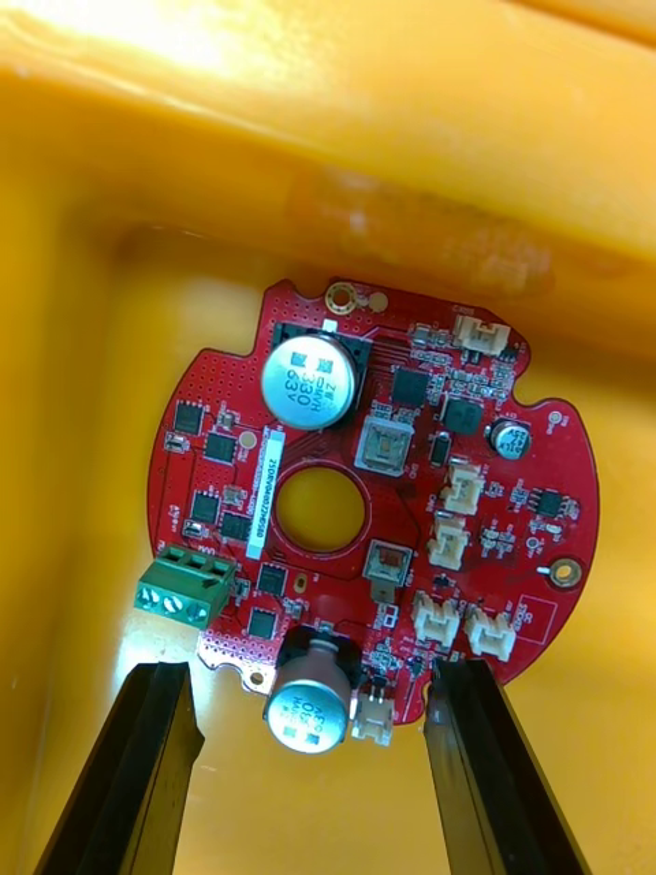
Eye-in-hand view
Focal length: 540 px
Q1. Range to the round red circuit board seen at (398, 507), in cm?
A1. Around 10.8 centimetres

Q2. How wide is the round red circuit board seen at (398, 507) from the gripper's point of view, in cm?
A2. Around 9.2 centimetres

